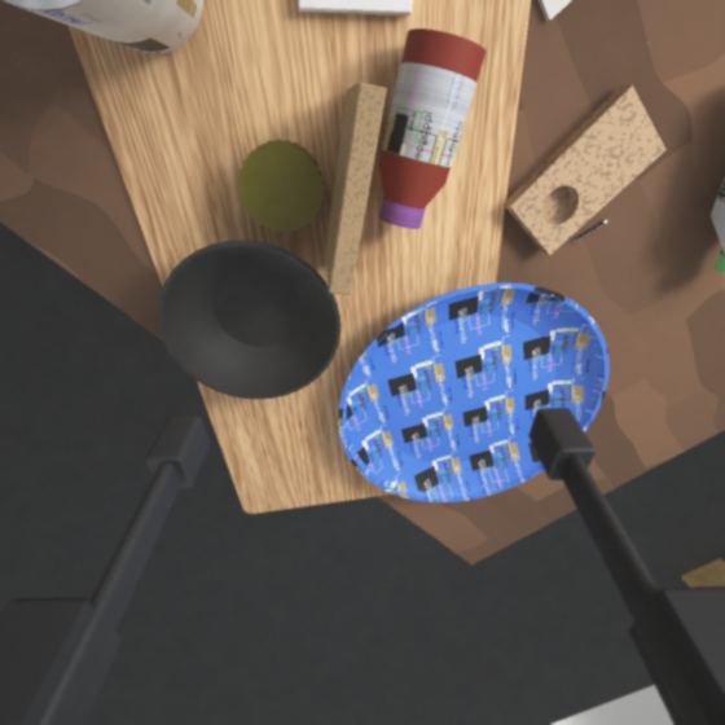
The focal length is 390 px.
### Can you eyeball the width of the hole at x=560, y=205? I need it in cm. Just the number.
2.8

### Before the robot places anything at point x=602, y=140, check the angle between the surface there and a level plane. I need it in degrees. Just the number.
0

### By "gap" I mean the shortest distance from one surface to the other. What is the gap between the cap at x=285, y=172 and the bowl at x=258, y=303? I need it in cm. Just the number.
0.9

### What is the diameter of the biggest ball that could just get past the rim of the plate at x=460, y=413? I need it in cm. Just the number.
25.1

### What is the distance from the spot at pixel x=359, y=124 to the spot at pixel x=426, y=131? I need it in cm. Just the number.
5.3

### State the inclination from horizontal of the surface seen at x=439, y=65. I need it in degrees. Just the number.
16

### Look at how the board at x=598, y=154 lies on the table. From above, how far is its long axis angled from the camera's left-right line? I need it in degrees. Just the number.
47

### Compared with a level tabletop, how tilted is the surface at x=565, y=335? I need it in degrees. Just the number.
26

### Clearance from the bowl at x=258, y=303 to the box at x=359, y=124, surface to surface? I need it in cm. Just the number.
0.5

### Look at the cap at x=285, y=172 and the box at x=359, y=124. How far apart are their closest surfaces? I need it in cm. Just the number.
0.8

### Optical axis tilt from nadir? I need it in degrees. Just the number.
33

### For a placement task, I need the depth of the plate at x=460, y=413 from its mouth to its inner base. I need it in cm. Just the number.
2.3

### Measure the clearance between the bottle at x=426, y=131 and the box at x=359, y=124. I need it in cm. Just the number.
1.2

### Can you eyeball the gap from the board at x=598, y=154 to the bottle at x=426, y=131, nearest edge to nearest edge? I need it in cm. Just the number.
5.9

